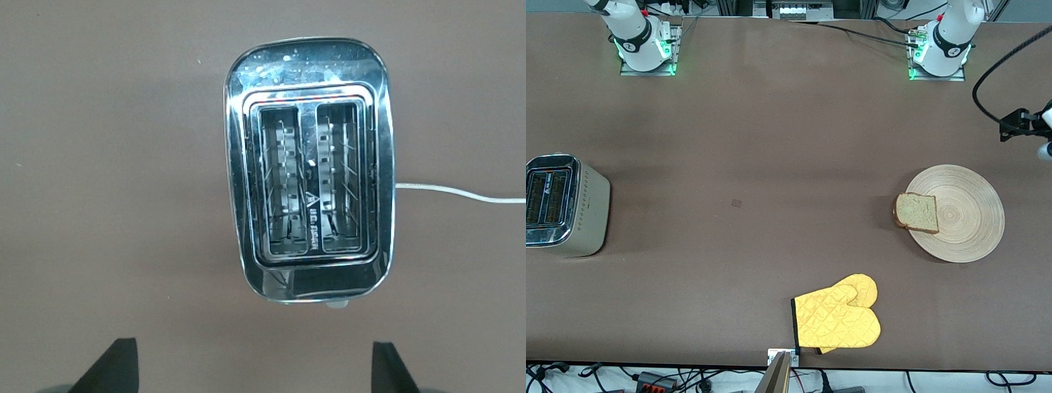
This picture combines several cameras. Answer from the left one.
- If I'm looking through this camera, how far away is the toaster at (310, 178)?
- around 387 millimeters
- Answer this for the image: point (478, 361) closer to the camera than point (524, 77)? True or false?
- false
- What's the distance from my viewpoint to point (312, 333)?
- around 597 millimeters
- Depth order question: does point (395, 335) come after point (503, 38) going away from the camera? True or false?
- true
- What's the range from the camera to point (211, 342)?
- around 610 millimeters
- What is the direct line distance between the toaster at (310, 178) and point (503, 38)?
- around 346 millimeters
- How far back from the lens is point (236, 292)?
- around 592 millimeters
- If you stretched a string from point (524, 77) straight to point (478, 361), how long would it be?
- around 422 millimeters
